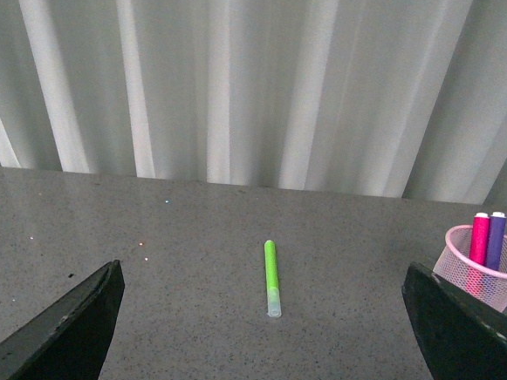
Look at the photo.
Query: Looking at this frame, how far are the fingertips from the green marker at (271, 277)?
[A] 222 mm [B] 134 mm [C] 369 mm [D] 611 mm
Result: C
Query: Is the cup at (473, 268) right of the gripper or left of it?
[A] left [B] right
Result: B
Query: Distance the end effector must still advance to draw even with the cup at (473, 268)?
[A] 455 mm [B] 213 mm [C] 973 mm
Result: B
